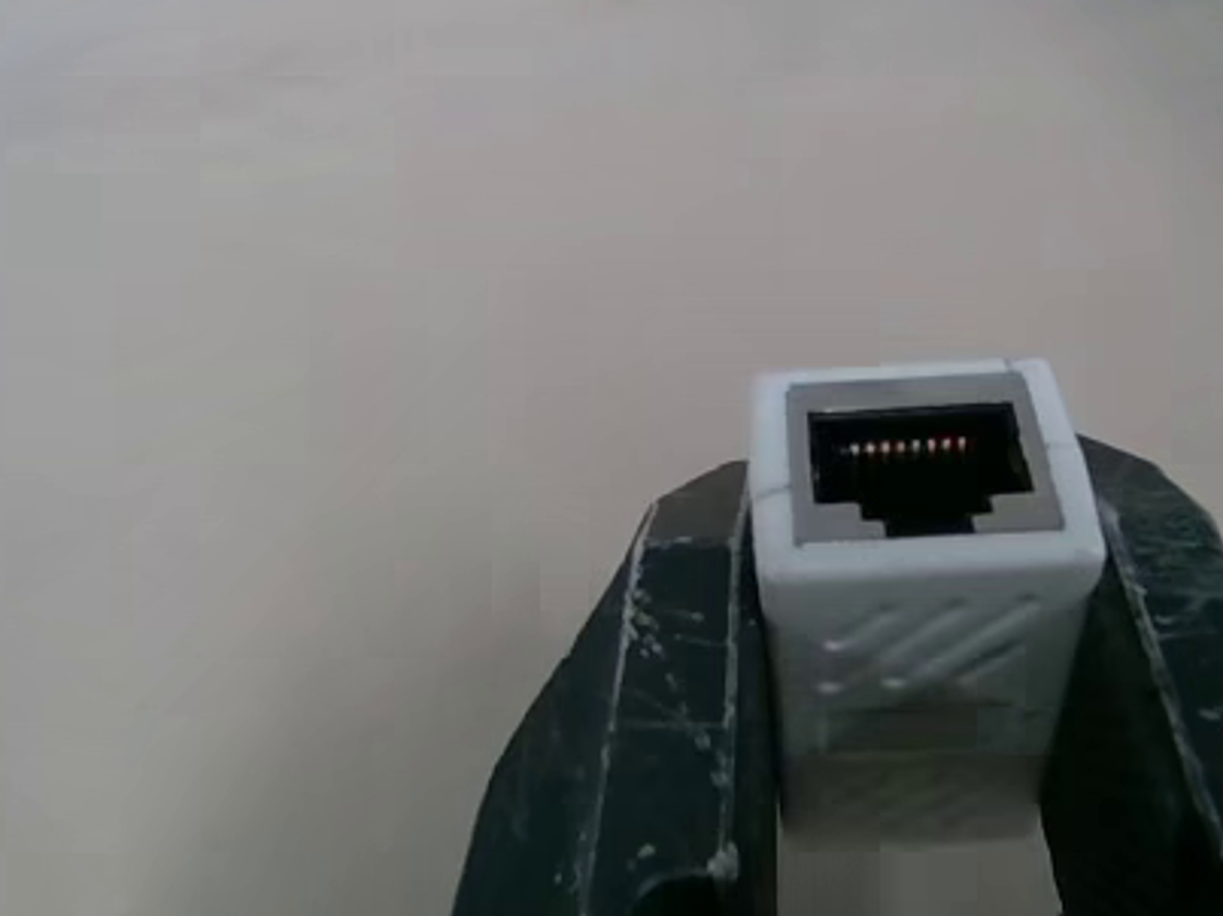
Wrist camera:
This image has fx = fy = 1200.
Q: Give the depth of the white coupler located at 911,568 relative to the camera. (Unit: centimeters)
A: 7cm
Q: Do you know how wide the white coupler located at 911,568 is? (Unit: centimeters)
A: 2cm
